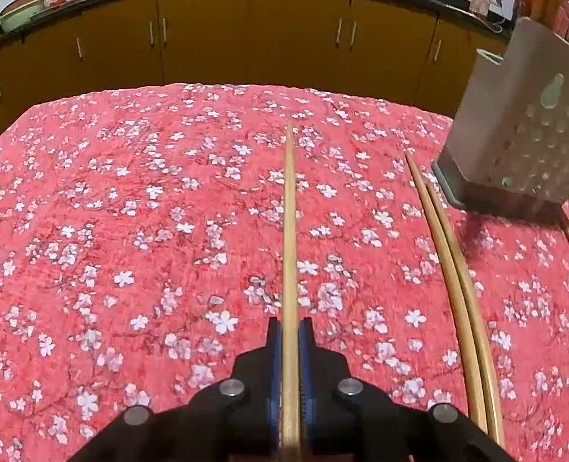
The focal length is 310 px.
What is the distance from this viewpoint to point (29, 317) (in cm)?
11.6

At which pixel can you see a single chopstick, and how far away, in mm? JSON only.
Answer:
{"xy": [290, 237], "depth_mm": 156}

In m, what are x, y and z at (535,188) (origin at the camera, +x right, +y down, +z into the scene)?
(0.192, -0.037, 0.178)

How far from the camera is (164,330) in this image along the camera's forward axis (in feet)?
0.404

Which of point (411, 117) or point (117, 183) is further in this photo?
point (411, 117)

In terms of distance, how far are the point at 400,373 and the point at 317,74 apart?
4.284ft

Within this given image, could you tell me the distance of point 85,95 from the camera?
0.958 ft

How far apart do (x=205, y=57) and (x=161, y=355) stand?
1306mm

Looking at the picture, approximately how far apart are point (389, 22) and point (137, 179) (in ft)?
4.133

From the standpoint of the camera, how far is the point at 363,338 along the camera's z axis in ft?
0.421

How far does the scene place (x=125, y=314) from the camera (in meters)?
0.126

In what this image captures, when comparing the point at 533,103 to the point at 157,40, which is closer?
the point at 533,103

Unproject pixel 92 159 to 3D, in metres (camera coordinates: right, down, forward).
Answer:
(-0.151, -0.059, 0.206)

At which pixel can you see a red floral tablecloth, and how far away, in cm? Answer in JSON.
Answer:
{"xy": [90, 237], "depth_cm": 15.4}

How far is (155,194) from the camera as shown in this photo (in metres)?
0.181

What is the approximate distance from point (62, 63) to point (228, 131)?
1.469 m

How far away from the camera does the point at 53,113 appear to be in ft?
0.878

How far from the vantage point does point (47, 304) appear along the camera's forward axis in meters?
0.123

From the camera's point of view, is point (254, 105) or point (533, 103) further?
point (254, 105)
